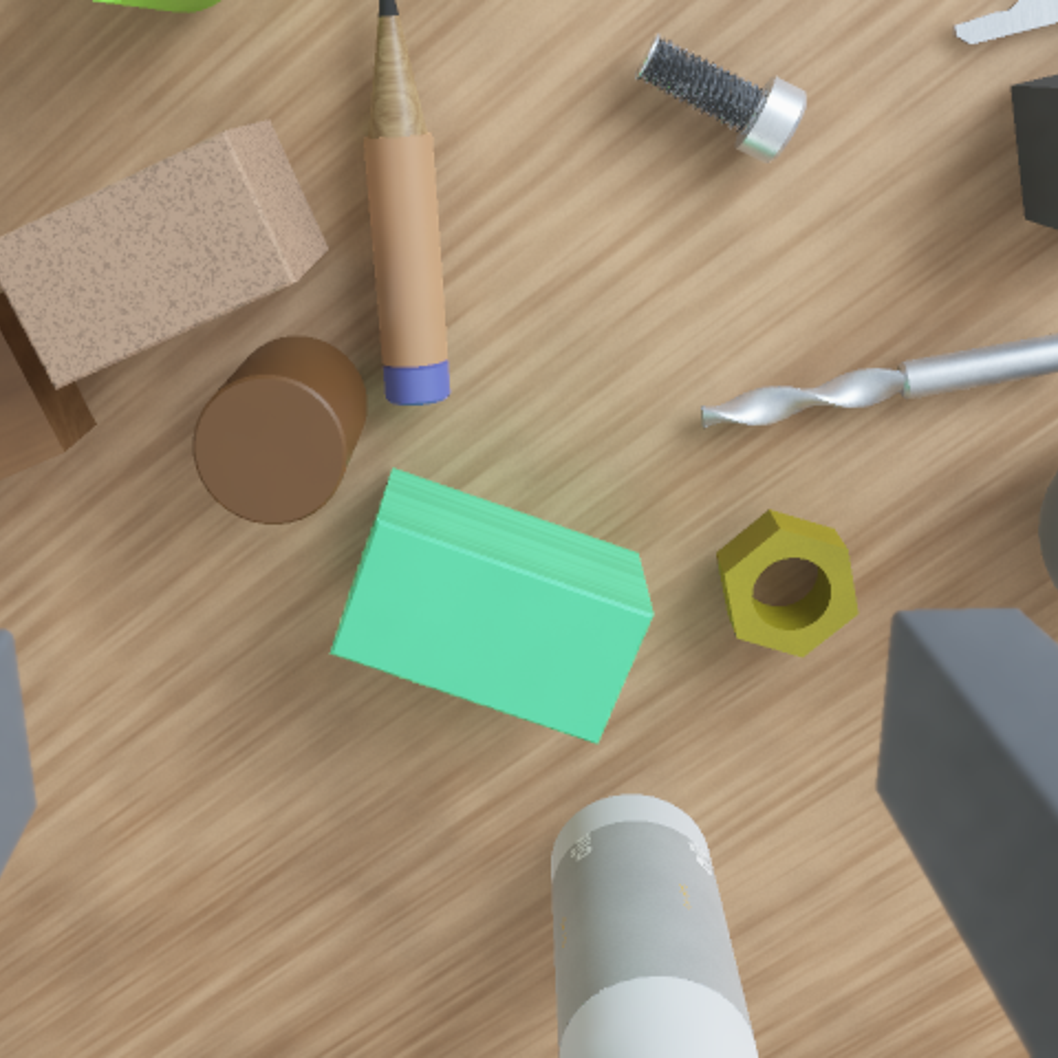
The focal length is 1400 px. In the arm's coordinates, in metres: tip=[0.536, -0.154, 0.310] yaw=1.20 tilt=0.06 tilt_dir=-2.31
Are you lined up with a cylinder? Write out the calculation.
Cylinder: pixel (281, 430)
Spot straight below the gripper: (498, 253)
Gap right in the image ≈ -0.050 m
Gap up in the image ≈ -0.033 m
Image right, in the arm's axes = (cos(yaw), sin(yaw)) = (cos(1.20), sin(1.20)) = (0.362, 0.932)
Image up, in the arm's axes = (-sin(yaw), cos(yaw)) = (-0.932, 0.362)
Move = gap right · image right + gap up · image up = -0.050 · (0.362, 0.932) + (-0.033) · (-0.932, 0.362) = (0.013, -0.059) m
Target = tip + move = (0.536, -0.154) + (0.013, -0.059) = (0.549, -0.213) m
Length of the move = √(0.013² + (-0.059)²) = 0.060 m
Lined up (within 0.02 m)? 0.060 ≥ 0.02, so no
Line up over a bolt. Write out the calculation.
Bolt: pixel (728, 98)
Spot straight below the gripper: (498, 253)
Gap right in the image ≈ 0.055 m
Gap up in the image ≈ 0.038 m
Image right, in the arm's axes = (cos(yaw), sin(yaw)) = (cos(1.20), sin(1.20)) = (0.362, 0.932)
Image up, in the arm's axes = (-sin(yaw), cos(yaw)) = (-0.932, 0.362)
Move = gap right · image right + gap up · image up = 0.055 · (0.362, 0.932) + 0.038 · (-0.932, 0.362) = (-0.016, 0.065) m
Target = tip + move = (0.536, -0.154) + (-0.016, 0.065) = (0.520, -0.089) m
Length of the move = √((-0.016)² + 0.065²) = 0.067 m
Lined up before moving (within 0.02 m)? 0.067 ≥ 0.02, so no
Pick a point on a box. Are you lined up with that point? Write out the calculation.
Box: pixel (159, 252)
Spot straight below the gripper: (498, 253)
Gap right in the image ≈ -0.073 m
Gap up in the image ≈ 0.009 m
Image right, in the arm's axes = (cos(yaw), sin(yaw)) = (cos(1.20), sin(1.20)) = (0.362, 0.932)
Image up, in the arm's axes = (-sin(yaw), cos(yaw)) = (-0.932, 0.362)
Move = gap right · image right + gap up · image up = -0.073 · (0.362, 0.932) + 0.009 · (-0.932, 0.362) = (-0.035, -0.065) m
Target = tip + move = (0.536, -0.154) + (-0.035, -0.065) = (0.501, -0.219) m
Length of the move = √((-0.035)² + (-0.065)²) = 0.074 m
Lined up (within 0.02 m)? 0.074 ≥ 0.02, so no
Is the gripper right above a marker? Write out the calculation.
Marker: pixel (404, 225)
Spot straight below the gripper: (498, 253)
Gap right in the image ≈ -0.022 m
Gap up in the image ≈ 0.010 m
Image right, in the arm's axes = (cos(yaw), sin(yaw)) = (cos(1.20), sin(1.20)) = (0.362, 0.932)
Image up, in the arm's axes = (-sin(yaw), cos(yaw)) = (-0.932, 0.362)
Move = gap right · image right + gap up · image up = -0.022 · (0.362, 0.932) + 0.010 · (-0.932, 0.362) = (-0.017, -0.017) m
Target = tip + move = (0.536, -0.154) + (-0.017, -0.017) = (0.519, -0.171) m
Length of the move = √((-0.017)² + (-0.017)²) = 0.024 m
Lined up (within 0.02 m)? 0.024 ≥ 0.02, so no
